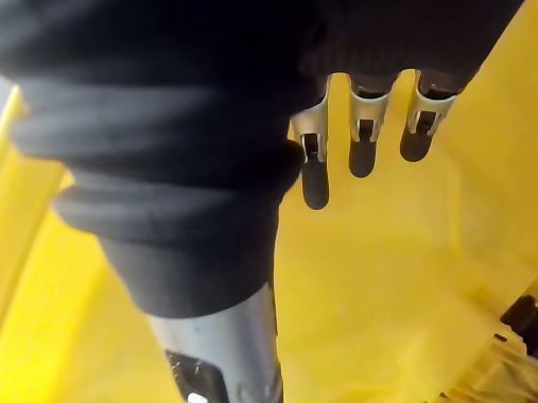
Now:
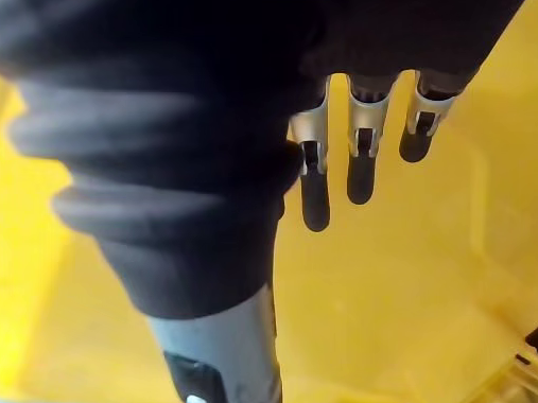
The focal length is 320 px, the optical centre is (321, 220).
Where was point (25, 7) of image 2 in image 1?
on the gripper
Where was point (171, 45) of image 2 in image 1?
on the gripper
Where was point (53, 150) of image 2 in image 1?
on the gripper
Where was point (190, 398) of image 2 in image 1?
on the gripper
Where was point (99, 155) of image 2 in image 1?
on the gripper
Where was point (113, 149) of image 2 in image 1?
on the gripper
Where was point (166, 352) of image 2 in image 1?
on the gripper
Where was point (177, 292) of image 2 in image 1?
on the gripper
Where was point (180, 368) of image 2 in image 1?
on the gripper
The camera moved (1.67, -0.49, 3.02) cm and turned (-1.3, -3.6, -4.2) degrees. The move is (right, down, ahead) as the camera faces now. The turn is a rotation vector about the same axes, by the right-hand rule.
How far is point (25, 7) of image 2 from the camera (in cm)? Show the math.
Match in image 1: it moves with the camera, so can't triangulate
Depth by eye ~ 3.5 cm
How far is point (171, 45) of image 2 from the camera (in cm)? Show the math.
Match in image 1: it moves with the camera, so can't triangulate
Depth by eye ~ 3.9 cm
